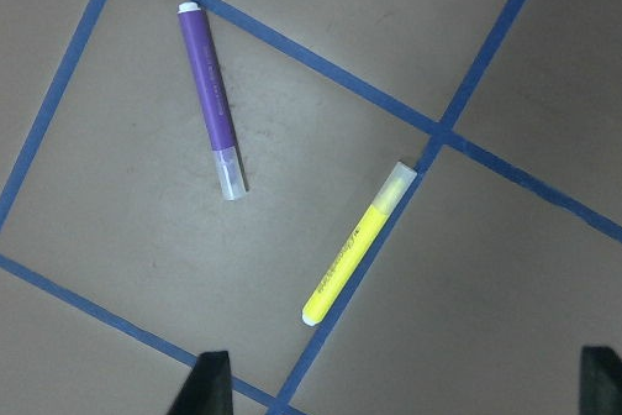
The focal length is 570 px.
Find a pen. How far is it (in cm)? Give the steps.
Pixel: (194, 22)
Edge pixels: (188, 3), (238, 198)
Size in the image = √((238 - 188)² + (198 - 3)²) = 201 px
True size ≈ 13.3 cm
Depth = focal length × true size / size in the image = 570 × 13.3 / 201 = 37.7 cm
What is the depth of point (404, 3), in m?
0.375
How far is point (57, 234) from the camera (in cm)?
41.1
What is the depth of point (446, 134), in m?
0.391
